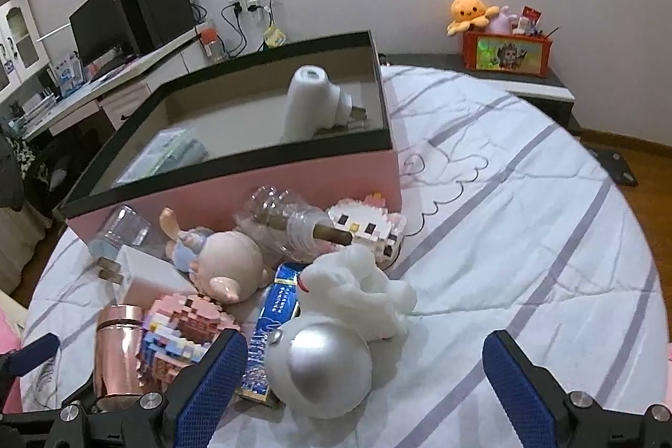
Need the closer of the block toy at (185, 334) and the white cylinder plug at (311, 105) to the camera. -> The block toy
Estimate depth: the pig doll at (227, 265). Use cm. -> 15.9 centimetres
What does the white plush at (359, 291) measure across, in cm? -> 3.0 centimetres
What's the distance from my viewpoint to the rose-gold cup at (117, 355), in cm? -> 12.2 centimetres
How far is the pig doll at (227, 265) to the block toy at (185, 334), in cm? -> 4.2 centimetres
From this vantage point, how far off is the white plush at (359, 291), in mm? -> 122 millimetres
